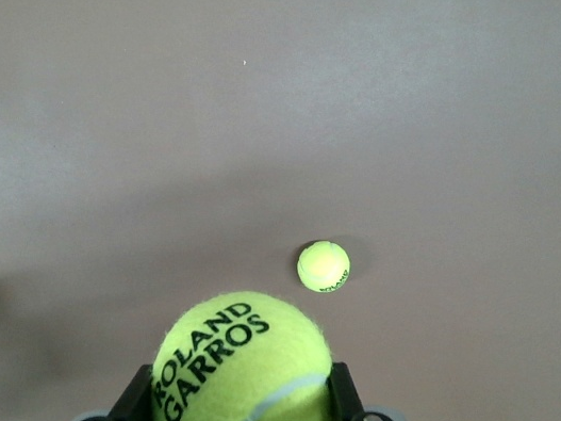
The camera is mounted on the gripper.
### How far away from the viewer does the spot at pixel [48, 235] sit (centimeters)? A rough figure will do.
Approximately 58 cm

### Is the spot at pixel [277, 106] nearer than 80 cm to the camera or not? Yes or no?
Yes

### Compare the spot at pixel [480, 365] with the spot at pixel [365, 38]: which one is closer to the camera?
The spot at pixel [365, 38]

